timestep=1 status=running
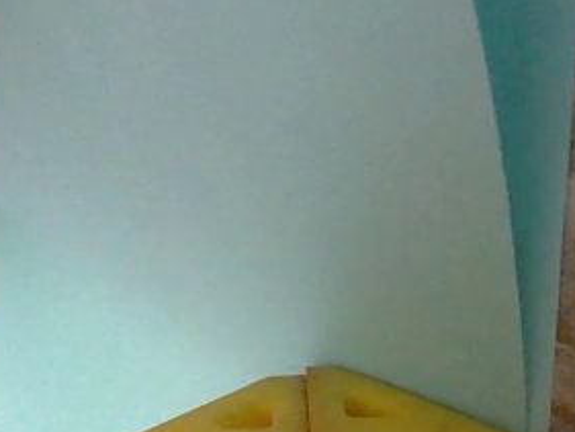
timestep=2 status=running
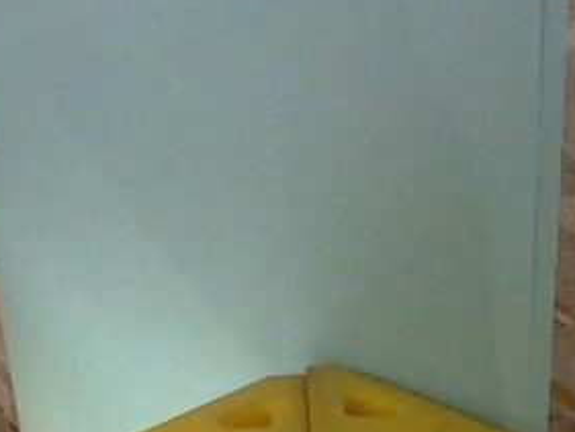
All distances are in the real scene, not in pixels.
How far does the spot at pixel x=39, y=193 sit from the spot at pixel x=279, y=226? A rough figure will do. 53 millimeters
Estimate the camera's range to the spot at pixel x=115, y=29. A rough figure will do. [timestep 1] 101 millimeters
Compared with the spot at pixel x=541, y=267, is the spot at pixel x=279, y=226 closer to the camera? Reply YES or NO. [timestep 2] NO
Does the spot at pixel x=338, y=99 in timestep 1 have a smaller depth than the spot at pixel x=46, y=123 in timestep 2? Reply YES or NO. YES
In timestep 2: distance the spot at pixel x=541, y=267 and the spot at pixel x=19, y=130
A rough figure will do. 87 millimeters
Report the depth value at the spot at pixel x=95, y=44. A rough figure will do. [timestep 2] 106 millimeters
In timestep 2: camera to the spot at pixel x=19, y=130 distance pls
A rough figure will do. 127 millimeters
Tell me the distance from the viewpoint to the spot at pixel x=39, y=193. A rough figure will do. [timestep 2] 129 millimeters
